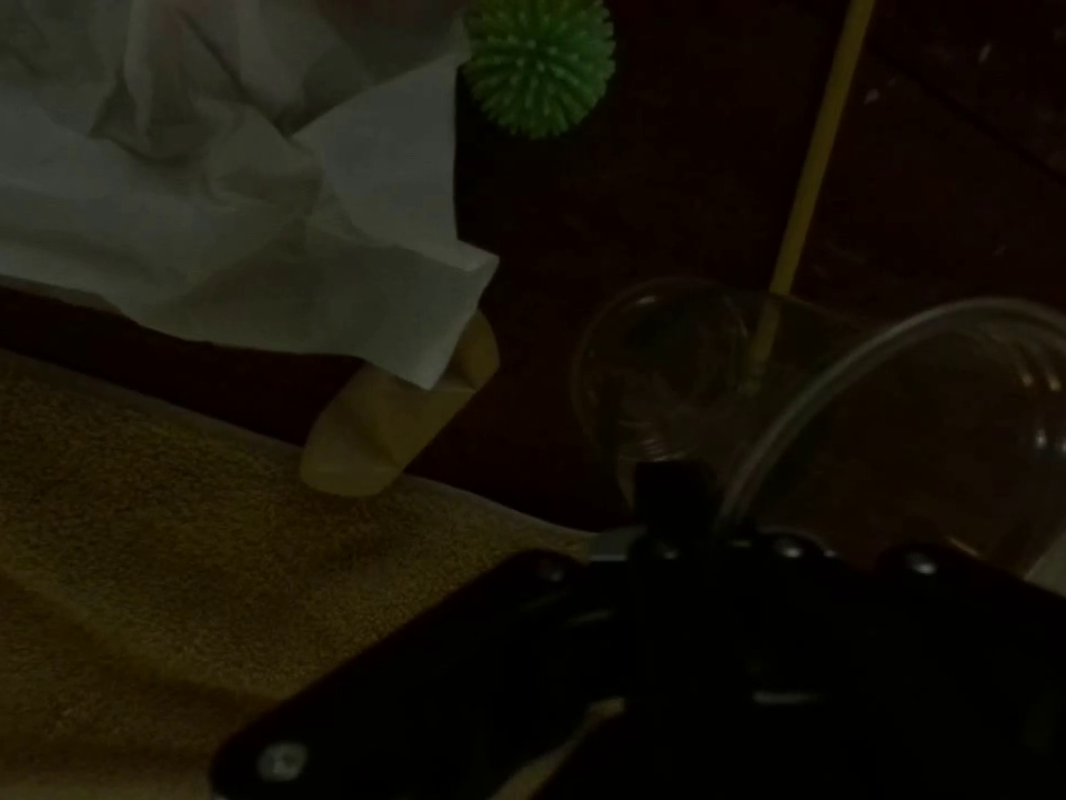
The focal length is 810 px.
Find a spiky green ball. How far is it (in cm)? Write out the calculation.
Pixel: (542, 40)
Edges: (464, 69), (613, 69)
Apparent size = 613 − 464 = 149 px
Physical size ≈ 3.6 cm
Depth = focal length × physical size ÷ apparent size = 810 × 3.6 ÷ 149 = 19.6 cm
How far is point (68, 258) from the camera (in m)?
0.19
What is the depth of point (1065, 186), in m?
0.29
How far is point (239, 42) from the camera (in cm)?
17.7
